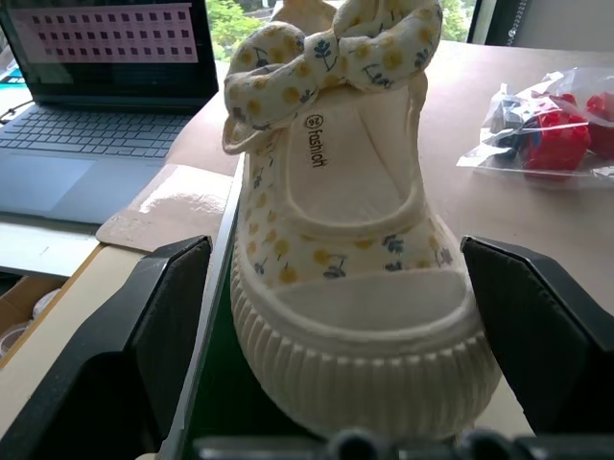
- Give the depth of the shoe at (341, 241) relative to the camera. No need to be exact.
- 4 in.
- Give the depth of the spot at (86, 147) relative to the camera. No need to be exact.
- 19 in.
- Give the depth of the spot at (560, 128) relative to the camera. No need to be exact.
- 11 in.
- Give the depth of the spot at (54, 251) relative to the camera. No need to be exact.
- 13 in.
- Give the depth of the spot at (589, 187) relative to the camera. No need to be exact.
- 11 in.
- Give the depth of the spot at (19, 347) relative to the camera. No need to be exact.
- 8 in.
